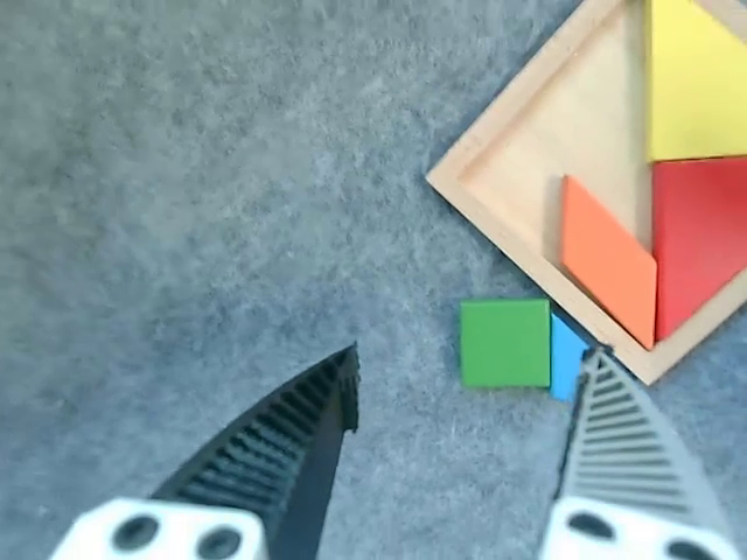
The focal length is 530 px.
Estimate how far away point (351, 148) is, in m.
0.23
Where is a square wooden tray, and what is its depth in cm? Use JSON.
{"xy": [569, 116], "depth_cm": 20.9}
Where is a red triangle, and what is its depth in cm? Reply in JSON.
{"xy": [698, 193], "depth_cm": 19.5}
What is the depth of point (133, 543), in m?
0.07
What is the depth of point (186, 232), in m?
0.24
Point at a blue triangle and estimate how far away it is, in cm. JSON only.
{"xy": [566, 344], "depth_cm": 21.0}
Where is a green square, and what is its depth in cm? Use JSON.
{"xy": [504, 331], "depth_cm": 21.2}
